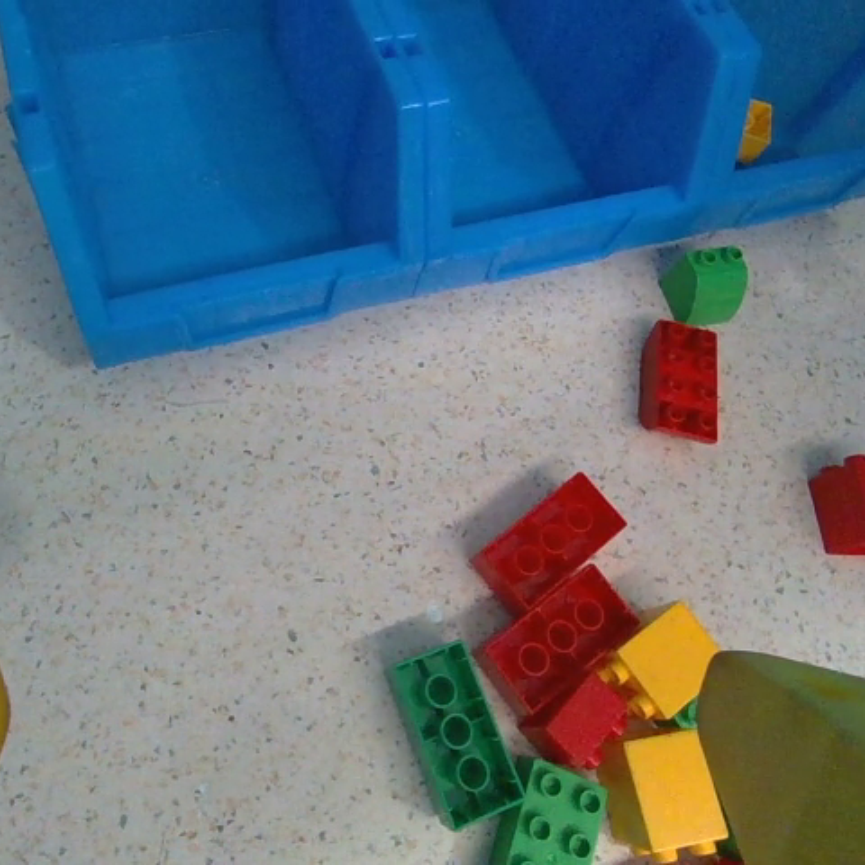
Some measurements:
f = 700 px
Input: To push the blue tray at pixel (253,166) off the farther of the photo's left and right edges, which side of it do I poke, right or left?
A. left
B. right
Output: A.
Input: If this photo were printed as a transparency, would the blue tray at pixel (253,166) appear on the left or right when viewed face-down?
A. left
B. right
Output: B.
